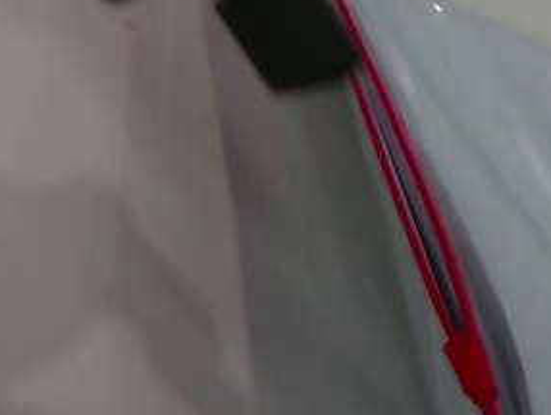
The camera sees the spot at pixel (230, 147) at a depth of 321 mm.
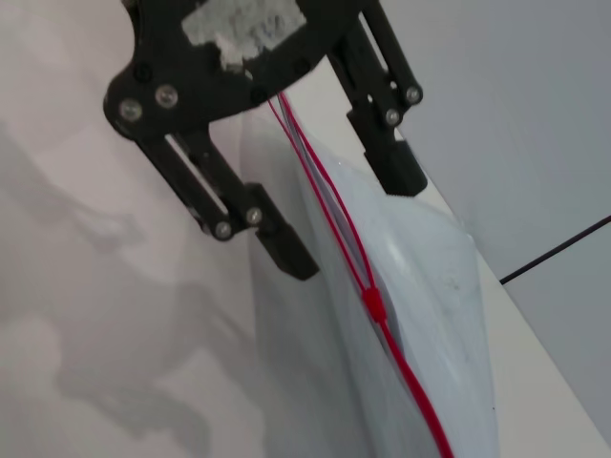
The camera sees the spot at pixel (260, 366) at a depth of 295 mm.
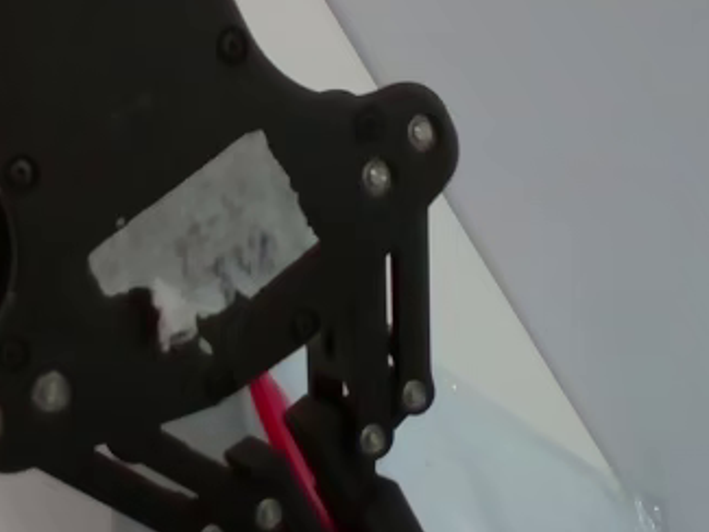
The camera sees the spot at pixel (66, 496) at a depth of 319 mm.
